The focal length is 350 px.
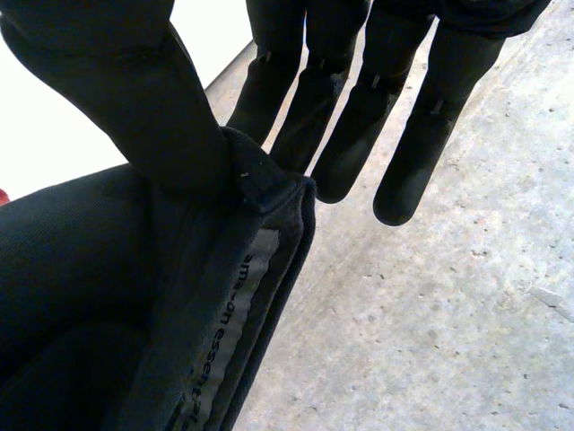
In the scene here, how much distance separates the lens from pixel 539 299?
1.921 feet

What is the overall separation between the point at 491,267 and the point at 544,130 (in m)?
0.293

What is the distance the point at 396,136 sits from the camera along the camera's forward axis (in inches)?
29.76

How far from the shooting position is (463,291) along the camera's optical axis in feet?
2.038

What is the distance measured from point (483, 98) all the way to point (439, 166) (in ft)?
0.588

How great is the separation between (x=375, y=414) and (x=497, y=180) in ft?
1.581

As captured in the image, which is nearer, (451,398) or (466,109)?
(451,398)

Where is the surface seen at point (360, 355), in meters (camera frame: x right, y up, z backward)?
(0.137, -0.256, -0.632)

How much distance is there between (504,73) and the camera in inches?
28.95

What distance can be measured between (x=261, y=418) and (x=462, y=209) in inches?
21.25

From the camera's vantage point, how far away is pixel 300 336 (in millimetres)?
672

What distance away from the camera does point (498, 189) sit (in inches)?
26.10

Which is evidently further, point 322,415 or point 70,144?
point 70,144

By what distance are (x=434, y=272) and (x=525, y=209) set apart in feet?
0.657

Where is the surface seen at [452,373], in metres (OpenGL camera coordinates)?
(0.281, -0.268, -0.584)

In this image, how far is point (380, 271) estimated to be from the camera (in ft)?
2.204

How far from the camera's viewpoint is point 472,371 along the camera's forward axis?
57.7 cm

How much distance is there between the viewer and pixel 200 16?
834 millimetres

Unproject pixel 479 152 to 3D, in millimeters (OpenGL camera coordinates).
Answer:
(388, 120, -696)

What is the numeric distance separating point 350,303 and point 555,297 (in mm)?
338

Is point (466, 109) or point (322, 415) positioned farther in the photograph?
point (466, 109)
